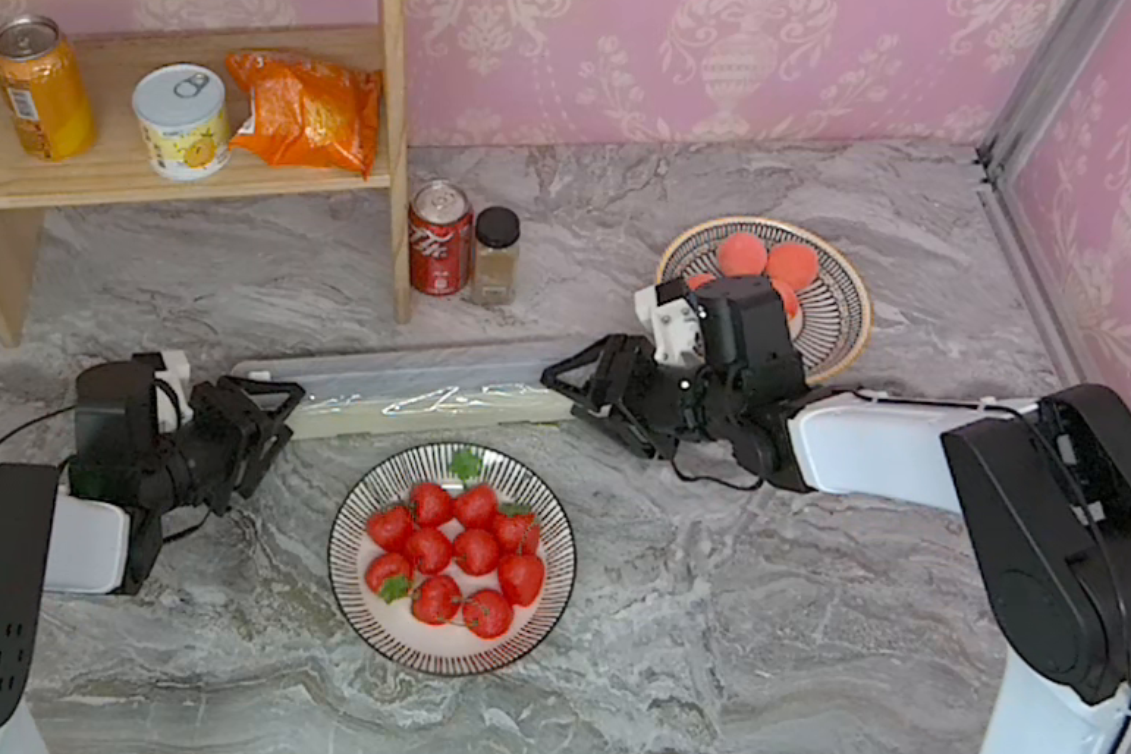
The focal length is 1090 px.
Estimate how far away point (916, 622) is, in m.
0.892
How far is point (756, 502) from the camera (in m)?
0.962
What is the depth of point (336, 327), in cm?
108.4
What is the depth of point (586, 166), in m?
1.228
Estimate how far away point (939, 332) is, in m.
1.078
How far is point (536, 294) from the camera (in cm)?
111.3
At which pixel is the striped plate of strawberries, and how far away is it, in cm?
(395, 632), 87.2 cm
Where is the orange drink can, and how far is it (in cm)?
(46, 81), 85.2 cm
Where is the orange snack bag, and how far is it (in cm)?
(301, 115), 90.0 cm
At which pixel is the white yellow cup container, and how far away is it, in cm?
(185, 116), 88.0 cm
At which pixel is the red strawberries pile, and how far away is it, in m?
(474, 556), 0.893 m
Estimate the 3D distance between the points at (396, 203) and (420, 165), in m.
0.294
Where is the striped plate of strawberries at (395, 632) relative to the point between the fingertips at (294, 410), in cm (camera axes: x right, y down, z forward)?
9.2, 16.6, -8.9
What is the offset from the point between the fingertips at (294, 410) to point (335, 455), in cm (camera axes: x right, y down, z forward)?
3.4, 4.6, 3.0
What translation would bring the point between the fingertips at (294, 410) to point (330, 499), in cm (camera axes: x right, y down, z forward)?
3.2, 8.0, 0.3
